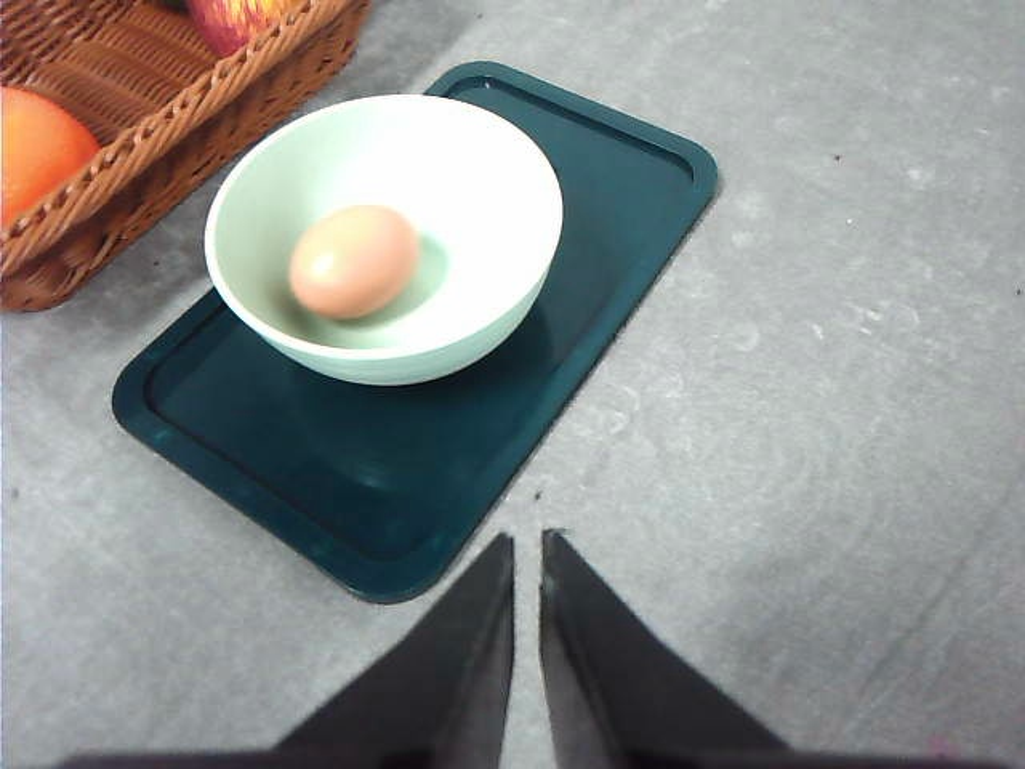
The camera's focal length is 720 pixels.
To fit around the bowl near [450, 164], the fingers should spread 129 millimeters.
The physical width of the egg near [354, 260] comes out to 55 millimeters.
